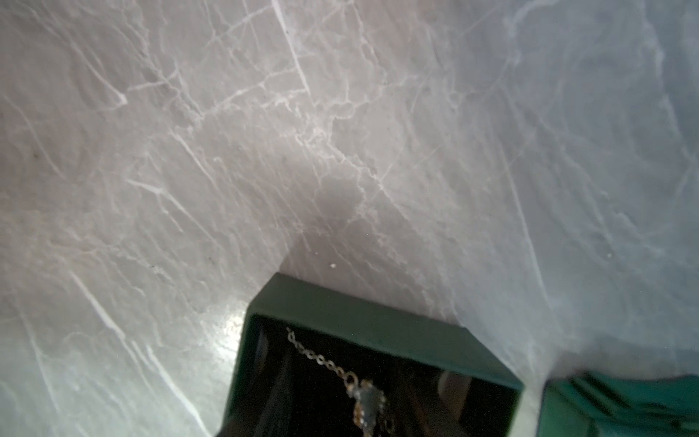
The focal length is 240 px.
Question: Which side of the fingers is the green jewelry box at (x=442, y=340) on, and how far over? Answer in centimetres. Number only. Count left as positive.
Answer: -3.4

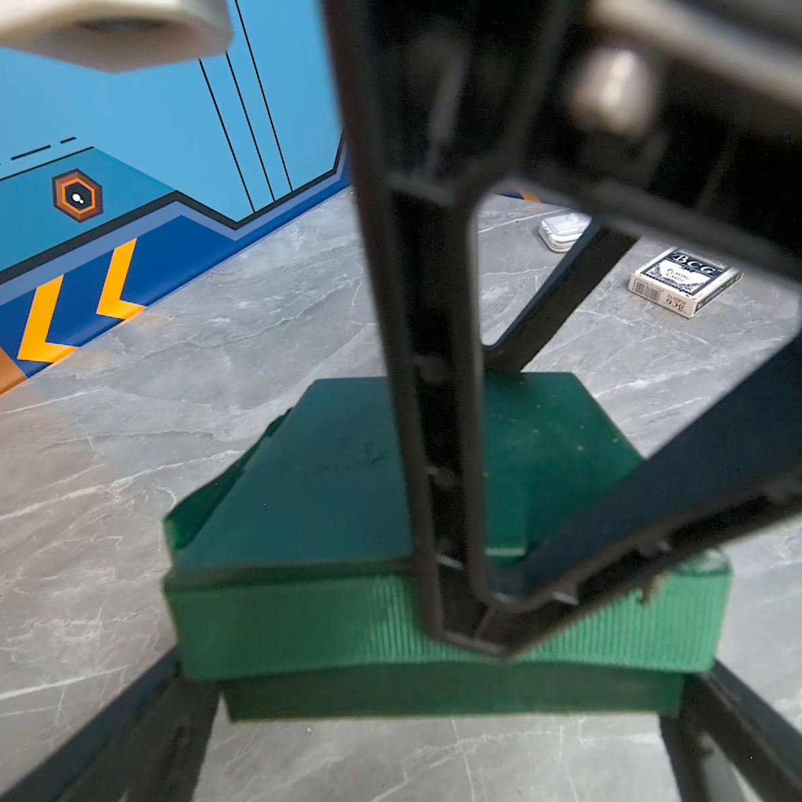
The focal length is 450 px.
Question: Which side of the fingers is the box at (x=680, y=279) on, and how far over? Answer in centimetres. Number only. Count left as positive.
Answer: -22.9

